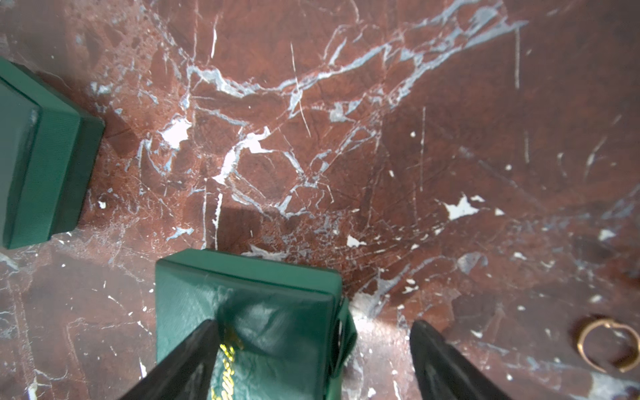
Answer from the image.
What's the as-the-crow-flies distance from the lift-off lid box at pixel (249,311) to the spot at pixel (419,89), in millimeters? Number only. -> 116
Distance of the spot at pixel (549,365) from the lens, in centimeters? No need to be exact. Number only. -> 10
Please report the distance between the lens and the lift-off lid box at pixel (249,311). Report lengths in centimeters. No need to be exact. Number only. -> 9
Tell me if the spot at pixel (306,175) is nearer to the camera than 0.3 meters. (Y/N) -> Y
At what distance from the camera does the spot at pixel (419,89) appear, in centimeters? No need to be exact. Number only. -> 10
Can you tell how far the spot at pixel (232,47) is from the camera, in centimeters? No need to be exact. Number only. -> 12
